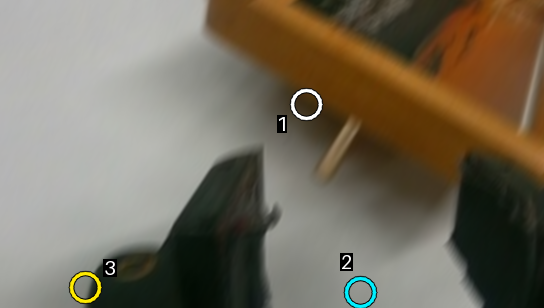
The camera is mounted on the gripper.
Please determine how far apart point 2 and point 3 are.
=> About 86 millimetres.
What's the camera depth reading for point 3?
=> I'd estimate 141 millimetres.
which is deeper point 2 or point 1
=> Point 1 lies farther out.
